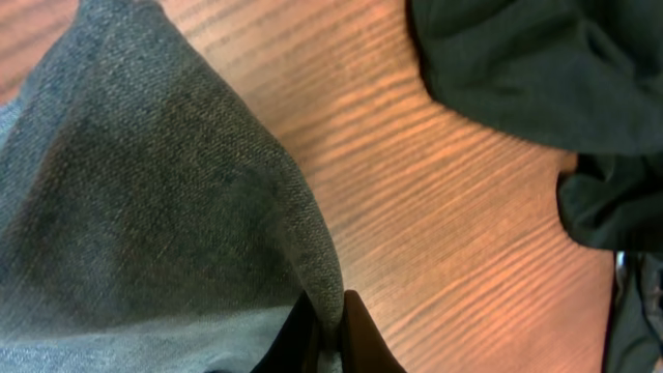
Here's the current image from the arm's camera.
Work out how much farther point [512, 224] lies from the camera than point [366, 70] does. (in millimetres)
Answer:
Estimated 59 millimetres.
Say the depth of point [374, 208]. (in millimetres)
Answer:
Point [374, 208] sits about 223 millimetres away.
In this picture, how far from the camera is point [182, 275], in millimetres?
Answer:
I'd say 185 millimetres.
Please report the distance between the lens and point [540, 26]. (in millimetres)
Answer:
216 millimetres.
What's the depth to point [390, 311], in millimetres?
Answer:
The depth is 245 millimetres.
